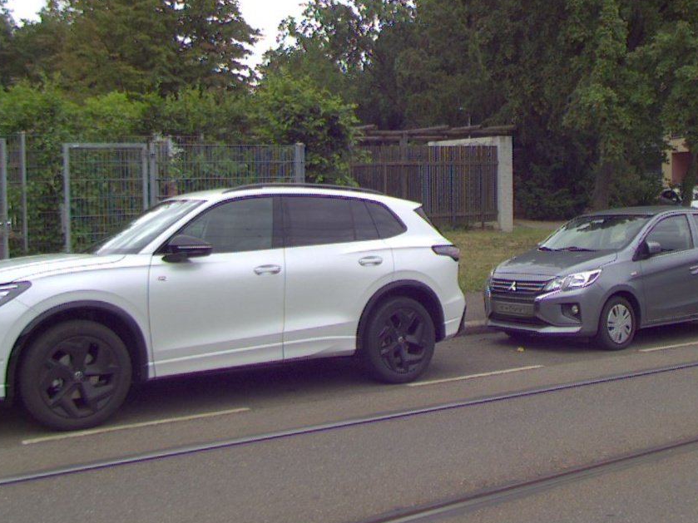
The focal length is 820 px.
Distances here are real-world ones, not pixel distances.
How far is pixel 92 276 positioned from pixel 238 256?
1.09m

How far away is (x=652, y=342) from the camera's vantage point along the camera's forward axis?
816 cm

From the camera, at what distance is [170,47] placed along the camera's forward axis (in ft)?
82.2

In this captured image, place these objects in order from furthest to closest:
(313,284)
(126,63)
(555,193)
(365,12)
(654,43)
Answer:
(365,12)
(555,193)
(126,63)
(654,43)
(313,284)

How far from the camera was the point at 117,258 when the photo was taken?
5.79 m

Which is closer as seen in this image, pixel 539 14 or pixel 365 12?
pixel 539 14

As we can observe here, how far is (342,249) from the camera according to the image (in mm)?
6749

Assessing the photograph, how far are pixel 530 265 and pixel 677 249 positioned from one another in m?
1.86

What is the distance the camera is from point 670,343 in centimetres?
794

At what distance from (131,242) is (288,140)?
6.01m

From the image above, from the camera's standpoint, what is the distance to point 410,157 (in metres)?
19.9

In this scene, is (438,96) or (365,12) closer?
(438,96)

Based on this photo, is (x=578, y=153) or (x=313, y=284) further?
(x=578, y=153)

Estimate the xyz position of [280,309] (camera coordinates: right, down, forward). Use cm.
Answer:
(-53, 35, 643)

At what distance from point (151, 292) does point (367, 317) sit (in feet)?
6.20

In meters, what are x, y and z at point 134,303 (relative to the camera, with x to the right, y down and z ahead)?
(-1.50, 0.27, 5.81)

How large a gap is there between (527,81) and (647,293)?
27.4 ft

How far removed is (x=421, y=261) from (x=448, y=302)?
19.1 inches

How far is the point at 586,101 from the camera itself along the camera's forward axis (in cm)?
1417

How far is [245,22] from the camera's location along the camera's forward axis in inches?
1069

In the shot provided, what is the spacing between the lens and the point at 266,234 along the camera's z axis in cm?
643

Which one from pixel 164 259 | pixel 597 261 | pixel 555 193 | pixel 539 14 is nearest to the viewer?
pixel 164 259

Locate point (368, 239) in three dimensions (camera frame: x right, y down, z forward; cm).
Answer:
(17, -18, 689)
